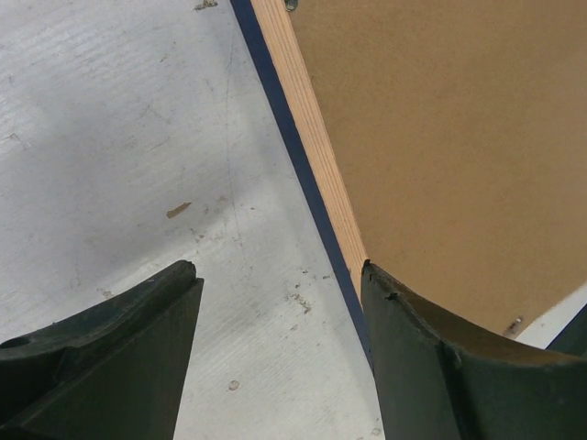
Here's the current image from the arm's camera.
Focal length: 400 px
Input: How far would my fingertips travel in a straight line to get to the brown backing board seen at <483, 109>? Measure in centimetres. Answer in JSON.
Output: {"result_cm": 19.5}
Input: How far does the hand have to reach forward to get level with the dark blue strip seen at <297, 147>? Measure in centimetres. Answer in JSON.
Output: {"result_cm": 8.2}
